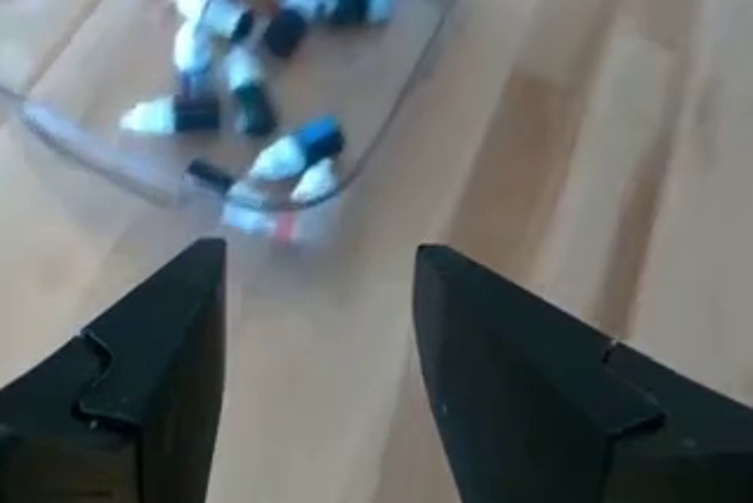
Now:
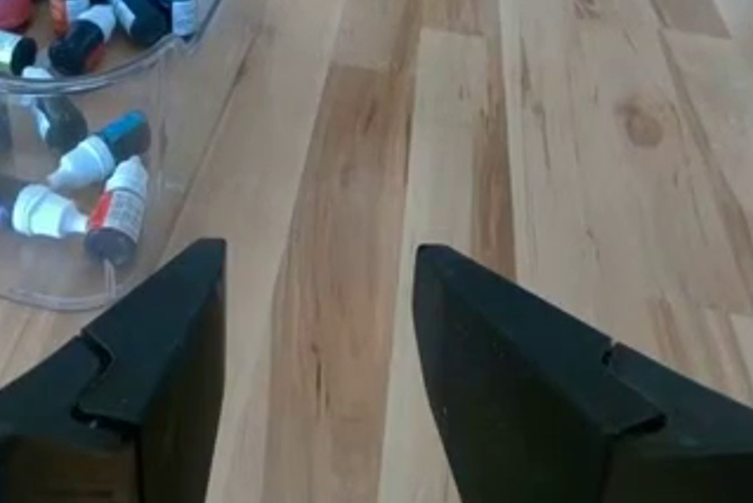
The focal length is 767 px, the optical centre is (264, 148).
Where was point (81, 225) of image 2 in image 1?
[270, 221]
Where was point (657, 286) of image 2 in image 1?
out of view
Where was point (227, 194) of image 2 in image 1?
[394, 201]
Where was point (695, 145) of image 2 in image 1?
out of view
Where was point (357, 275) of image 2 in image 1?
hidden
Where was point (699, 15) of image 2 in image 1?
out of view
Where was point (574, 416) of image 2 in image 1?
on the gripper
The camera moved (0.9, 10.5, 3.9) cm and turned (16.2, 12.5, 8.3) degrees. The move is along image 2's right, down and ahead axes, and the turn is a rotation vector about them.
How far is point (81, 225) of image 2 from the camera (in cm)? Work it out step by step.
In image 1: (270, 221)
Lens distortion: small
Without the rotation = (270, 221) rotated by (-16.2, -12.5, -8.3) degrees = (122, 468)
Shift in y = 468 − 225 = 243 px
Pixels from centre = 468 − 148 = 320 px
Depth = (focal length × move down − pixels from centre × move ahead) / shift = (767 × 10.5 − 320 × 3.9) / 243 = (8053.5 − 1248) / 243 = 6805.5 / 243 = 28.0 cm
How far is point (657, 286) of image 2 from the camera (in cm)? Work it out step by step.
In image 1: out of view, so can't triangulate
Depth ≈ 29.1 cm
